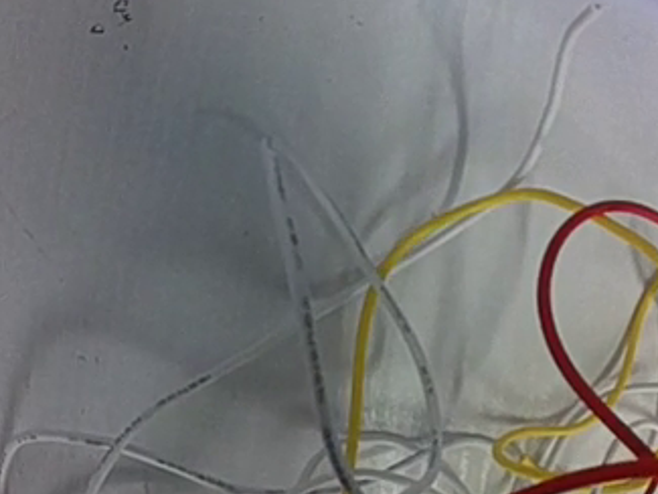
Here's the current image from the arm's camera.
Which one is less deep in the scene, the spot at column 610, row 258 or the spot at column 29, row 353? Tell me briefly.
The spot at column 29, row 353 is nearer the lens.

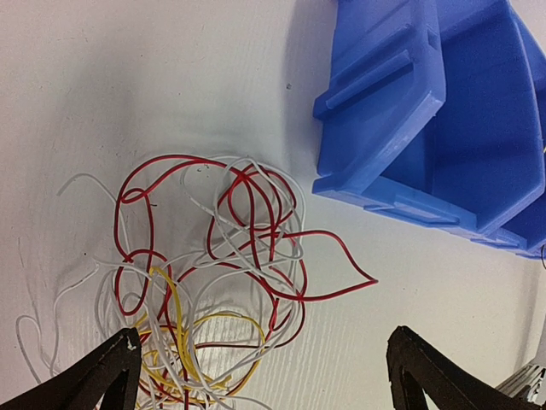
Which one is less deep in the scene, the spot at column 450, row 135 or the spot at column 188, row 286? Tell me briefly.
The spot at column 188, row 286 is nearer the lens.

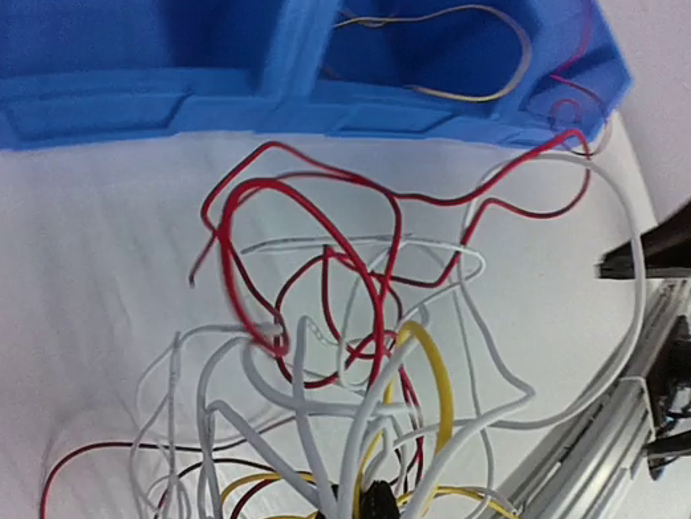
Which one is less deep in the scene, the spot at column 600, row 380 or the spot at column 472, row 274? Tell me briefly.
The spot at column 472, row 274 is nearer the lens.

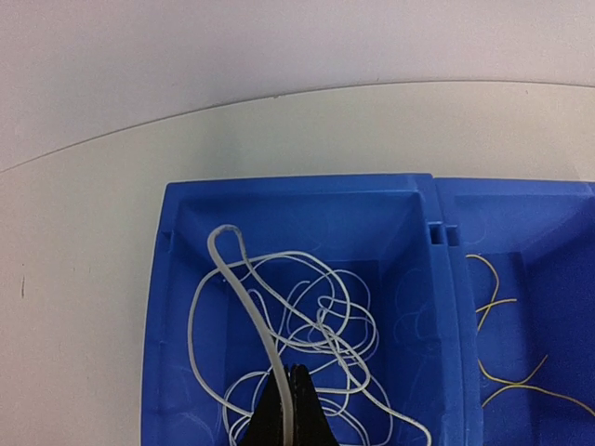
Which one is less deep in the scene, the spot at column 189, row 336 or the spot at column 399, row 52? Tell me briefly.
The spot at column 189, row 336 is nearer the lens.

